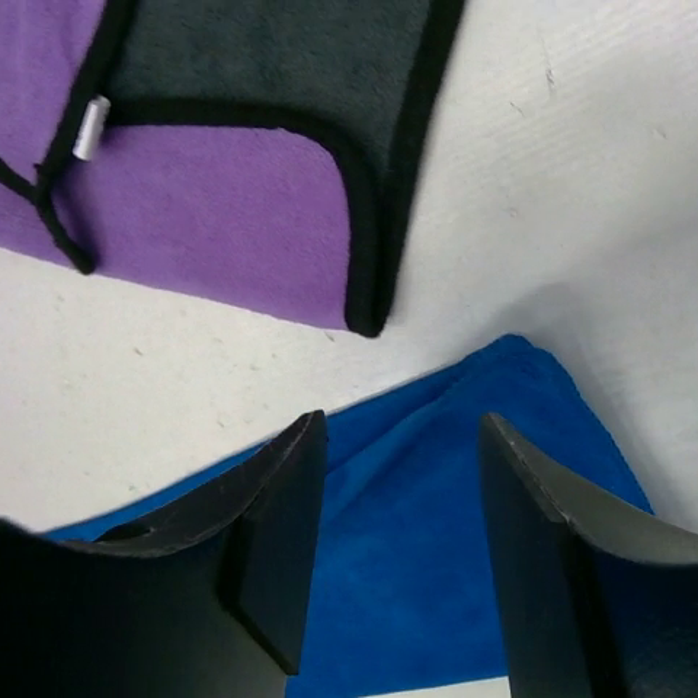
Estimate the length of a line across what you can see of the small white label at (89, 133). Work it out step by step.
Actual size ~ 2.5 cm
Opposite edges: (81, 159), (102, 96)
Apparent size = sqrt((102 - 81)**2 + (159 - 96)**2) = 66 px
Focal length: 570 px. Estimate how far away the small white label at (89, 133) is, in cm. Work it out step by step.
Depth = focal length * actual size / apparent size = 570 * 2.5 / 66 = 21.6 cm
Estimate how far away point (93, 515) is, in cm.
34.0
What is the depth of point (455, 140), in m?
0.19
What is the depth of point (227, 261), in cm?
22.7
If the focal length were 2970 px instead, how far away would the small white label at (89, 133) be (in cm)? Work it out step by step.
Depth = focal length * actual size / apparent size = 2970 * 2.5 / 66 = 112.5 cm
